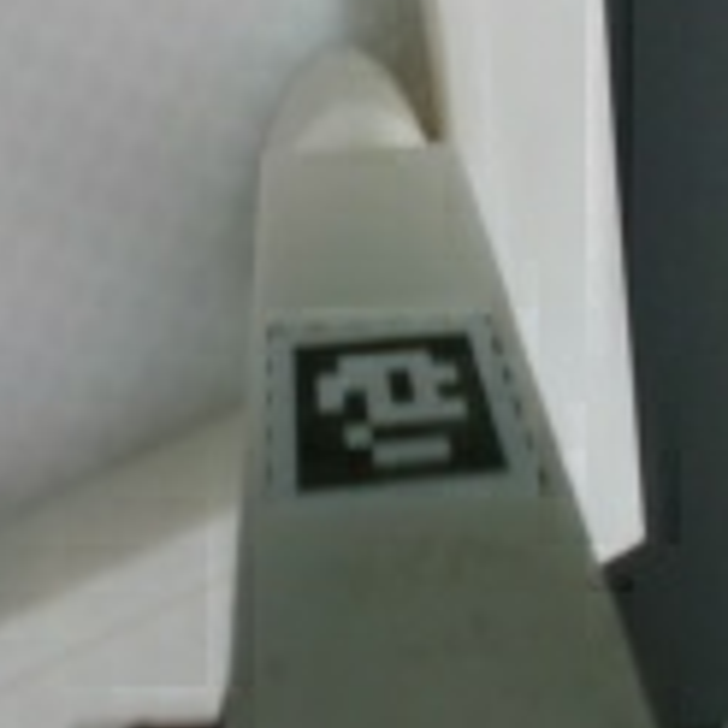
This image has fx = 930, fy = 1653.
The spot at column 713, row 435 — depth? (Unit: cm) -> 20.9 cm from the camera.
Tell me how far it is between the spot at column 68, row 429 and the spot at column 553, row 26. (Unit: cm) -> It comes to 10.4 cm.
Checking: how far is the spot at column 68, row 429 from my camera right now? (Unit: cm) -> Maybe 18.8 cm.
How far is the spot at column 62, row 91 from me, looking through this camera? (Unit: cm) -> Close to 17.4 cm.
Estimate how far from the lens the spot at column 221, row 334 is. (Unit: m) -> Looks like 0.187 m.
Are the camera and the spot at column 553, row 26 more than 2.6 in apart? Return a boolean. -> true
